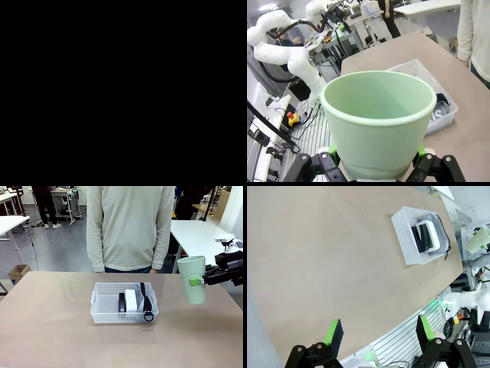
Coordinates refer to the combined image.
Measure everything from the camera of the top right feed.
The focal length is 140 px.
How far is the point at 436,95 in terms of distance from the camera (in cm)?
32.3

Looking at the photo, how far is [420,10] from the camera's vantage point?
1.28 metres

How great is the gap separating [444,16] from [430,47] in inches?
58.38

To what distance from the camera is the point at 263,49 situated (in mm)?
571

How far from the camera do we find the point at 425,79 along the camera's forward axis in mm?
478

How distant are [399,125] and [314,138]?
77.5 centimetres

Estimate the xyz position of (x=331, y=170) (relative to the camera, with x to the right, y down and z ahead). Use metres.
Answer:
(-0.025, 0.052, 0.082)

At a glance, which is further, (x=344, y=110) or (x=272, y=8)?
(x=272, y=8)

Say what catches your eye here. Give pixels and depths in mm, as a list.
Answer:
- basket (411, 68): 526 mm
- cup (377, 125): 61 mm

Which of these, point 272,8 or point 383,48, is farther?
point 272,8

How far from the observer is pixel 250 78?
851 mm

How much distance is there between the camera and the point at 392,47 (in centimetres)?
81.4

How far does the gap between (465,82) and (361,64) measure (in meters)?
0.57

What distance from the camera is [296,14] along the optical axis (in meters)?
4.32

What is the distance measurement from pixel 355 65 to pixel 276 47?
488 mm

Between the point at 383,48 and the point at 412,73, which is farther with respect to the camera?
the point at 383,48

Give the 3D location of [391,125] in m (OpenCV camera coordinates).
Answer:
(0.010, 0.014, 0.061)

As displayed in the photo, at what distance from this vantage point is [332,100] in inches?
4.01
